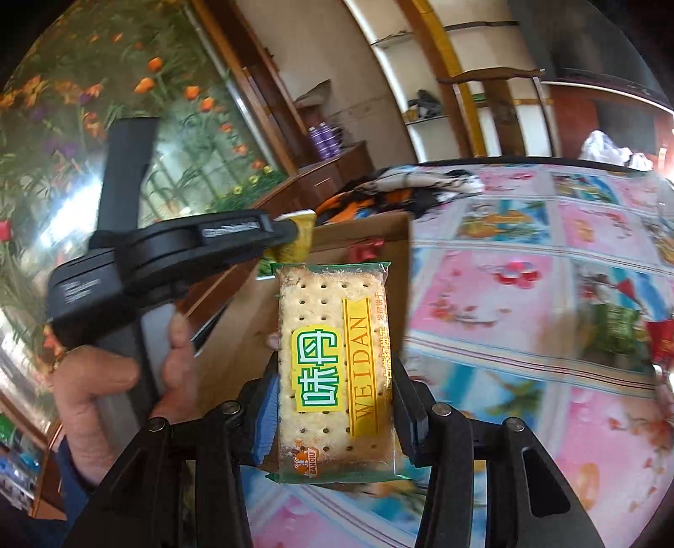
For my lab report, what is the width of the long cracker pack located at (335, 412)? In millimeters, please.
44 millimeters
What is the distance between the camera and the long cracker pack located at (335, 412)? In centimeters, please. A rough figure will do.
9 centimeters
